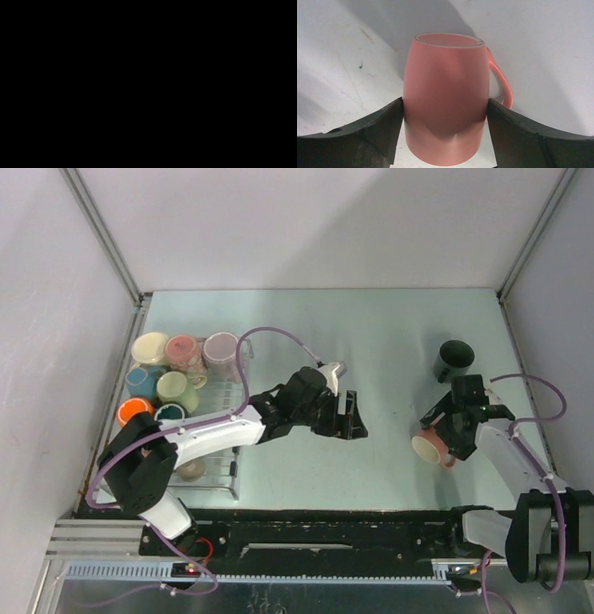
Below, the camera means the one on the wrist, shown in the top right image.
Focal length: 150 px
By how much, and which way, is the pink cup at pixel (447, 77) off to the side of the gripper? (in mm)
2 mm right

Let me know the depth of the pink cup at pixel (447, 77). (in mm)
104 mm

